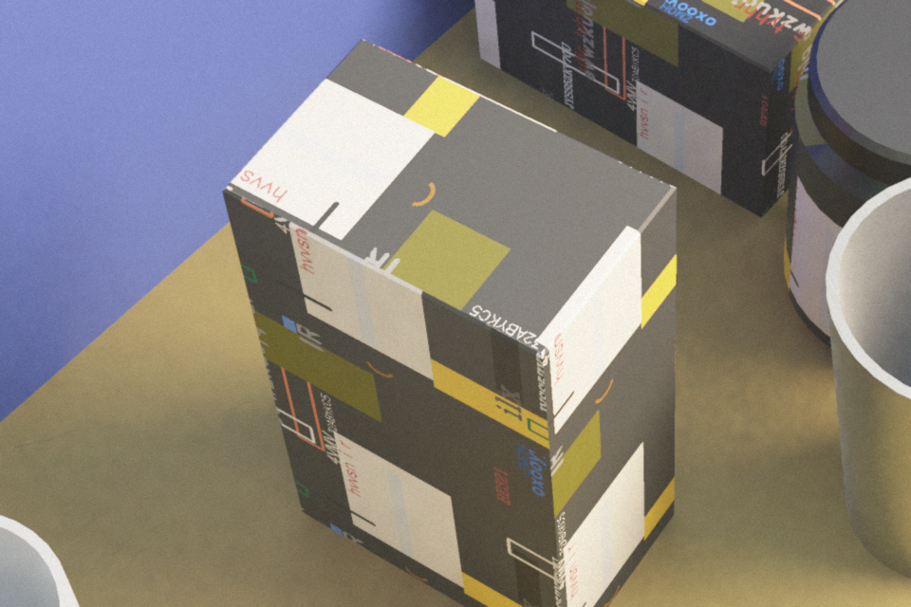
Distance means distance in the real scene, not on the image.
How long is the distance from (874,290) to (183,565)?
0.717ft

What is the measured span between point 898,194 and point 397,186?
141mm

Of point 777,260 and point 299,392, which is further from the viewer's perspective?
point 777,260

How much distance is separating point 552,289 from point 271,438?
0.192 metres

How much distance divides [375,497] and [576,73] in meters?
0.181

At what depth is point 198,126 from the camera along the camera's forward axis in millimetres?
717

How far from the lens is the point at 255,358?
72.6 cm

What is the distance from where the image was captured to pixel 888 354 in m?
0.659

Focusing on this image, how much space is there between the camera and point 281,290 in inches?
23.11

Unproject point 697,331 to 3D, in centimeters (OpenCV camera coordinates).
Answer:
(7.6, 0.9, 72.0)

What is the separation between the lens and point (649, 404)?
61.4 cm

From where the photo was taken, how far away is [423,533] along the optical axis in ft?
2.124

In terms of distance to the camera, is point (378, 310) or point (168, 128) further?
point (168, 128)

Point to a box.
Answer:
(465, 335)

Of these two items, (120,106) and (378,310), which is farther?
(120,106)

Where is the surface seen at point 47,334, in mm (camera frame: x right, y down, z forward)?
(-126, 10, 714)

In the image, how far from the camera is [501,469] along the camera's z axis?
58.6cm

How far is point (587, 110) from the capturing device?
2.523 ft
